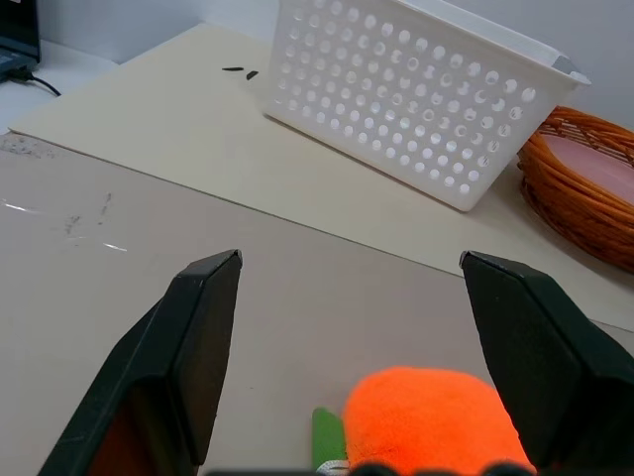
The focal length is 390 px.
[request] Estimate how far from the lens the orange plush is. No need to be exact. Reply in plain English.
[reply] 0.14 m, roughly.
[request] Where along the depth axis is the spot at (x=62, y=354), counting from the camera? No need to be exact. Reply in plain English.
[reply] Roughly 0.16 m.
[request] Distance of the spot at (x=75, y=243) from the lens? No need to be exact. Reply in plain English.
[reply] It's 0.21 m away.
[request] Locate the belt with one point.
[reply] I'd need a view that shows the belt, and this one doesn't.
